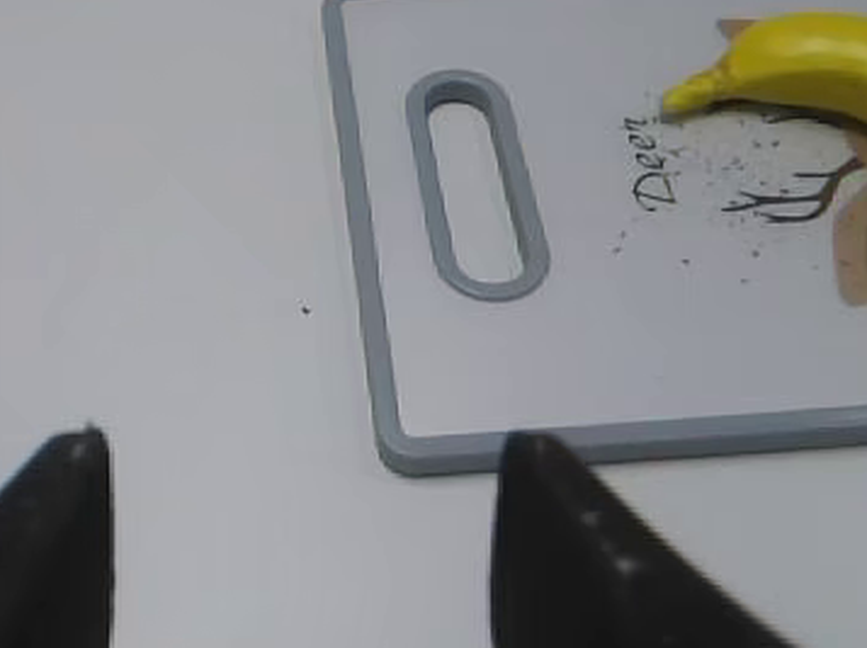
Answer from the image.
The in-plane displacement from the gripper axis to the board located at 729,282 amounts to 144 mm right and 89 mm down.
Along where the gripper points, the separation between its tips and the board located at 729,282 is 261 mm.
